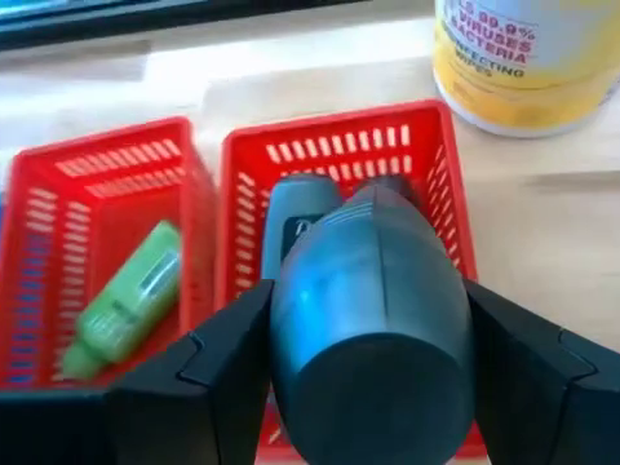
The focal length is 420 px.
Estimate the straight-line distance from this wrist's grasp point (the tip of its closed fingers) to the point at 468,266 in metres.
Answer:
0.081

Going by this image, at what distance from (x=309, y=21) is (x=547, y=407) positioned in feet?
0.997

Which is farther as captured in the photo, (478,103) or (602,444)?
(478,103)

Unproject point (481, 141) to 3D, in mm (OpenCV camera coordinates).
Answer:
(103, -55, 247)

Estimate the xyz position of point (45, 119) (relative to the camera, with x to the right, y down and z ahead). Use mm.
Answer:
(-207, -89, 339)

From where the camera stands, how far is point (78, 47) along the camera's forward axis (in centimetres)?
35.5

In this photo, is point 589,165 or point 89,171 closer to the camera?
point 589,165

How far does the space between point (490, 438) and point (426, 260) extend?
0.140 ft

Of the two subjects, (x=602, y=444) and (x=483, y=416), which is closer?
(x=602, y=444)

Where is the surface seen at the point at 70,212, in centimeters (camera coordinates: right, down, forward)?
(-15.3, -1.3, 27.6)

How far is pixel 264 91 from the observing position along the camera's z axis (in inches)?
11.72

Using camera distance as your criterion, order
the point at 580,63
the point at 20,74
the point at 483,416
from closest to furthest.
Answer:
the point at 483,416 → the point at 580,63 → the point at 20,74

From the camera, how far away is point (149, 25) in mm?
336

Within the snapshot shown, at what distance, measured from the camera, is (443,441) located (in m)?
0.074

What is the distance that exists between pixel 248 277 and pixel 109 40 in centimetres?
25.7

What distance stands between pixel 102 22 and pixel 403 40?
0.777ft

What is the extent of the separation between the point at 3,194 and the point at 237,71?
19.9 centimetres

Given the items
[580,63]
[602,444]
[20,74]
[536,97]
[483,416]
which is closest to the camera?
[602,444]

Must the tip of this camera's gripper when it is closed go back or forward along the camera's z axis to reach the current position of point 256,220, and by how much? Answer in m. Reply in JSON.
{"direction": "forward", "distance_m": 0.124}

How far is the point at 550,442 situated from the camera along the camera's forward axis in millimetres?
68

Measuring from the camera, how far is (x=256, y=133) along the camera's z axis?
0.218m

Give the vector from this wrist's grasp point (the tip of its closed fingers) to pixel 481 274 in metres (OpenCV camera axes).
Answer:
(0.077, 0.004, 0.116)

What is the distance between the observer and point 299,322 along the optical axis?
7.6 cm

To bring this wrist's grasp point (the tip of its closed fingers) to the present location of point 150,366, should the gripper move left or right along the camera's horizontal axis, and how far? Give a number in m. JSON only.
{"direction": "left", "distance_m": 0.040}

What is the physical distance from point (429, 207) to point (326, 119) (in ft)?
0.239

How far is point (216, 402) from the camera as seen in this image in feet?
0.201

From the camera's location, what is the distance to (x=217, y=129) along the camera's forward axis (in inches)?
11.69
